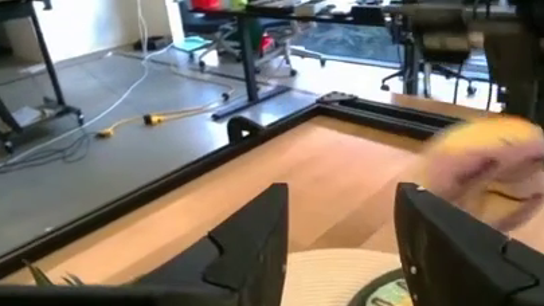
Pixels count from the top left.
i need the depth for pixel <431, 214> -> around 8.6 cm
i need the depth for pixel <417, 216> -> around 8.8 cm
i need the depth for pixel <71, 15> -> around 528.2 cm
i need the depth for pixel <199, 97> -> around 425.8 cm
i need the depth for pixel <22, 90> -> around 436.1 cm
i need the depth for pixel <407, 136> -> around 75.9 cm
